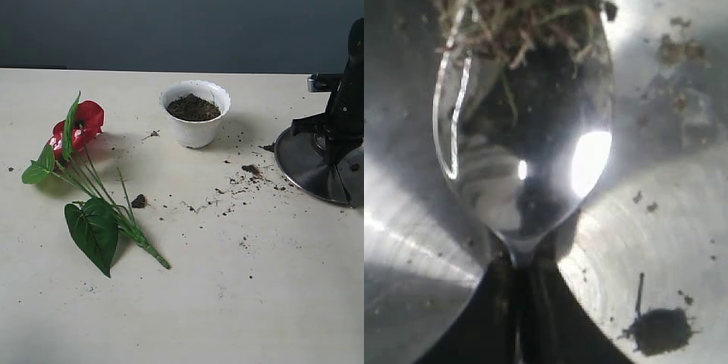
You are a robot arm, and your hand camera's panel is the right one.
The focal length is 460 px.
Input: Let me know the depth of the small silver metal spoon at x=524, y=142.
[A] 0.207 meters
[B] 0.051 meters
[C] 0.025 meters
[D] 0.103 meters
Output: D
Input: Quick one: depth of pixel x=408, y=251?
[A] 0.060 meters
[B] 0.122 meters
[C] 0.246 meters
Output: B
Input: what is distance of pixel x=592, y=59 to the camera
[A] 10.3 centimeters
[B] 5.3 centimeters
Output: A
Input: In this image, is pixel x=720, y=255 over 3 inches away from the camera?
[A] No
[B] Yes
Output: B
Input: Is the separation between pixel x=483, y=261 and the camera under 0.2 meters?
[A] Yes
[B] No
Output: A
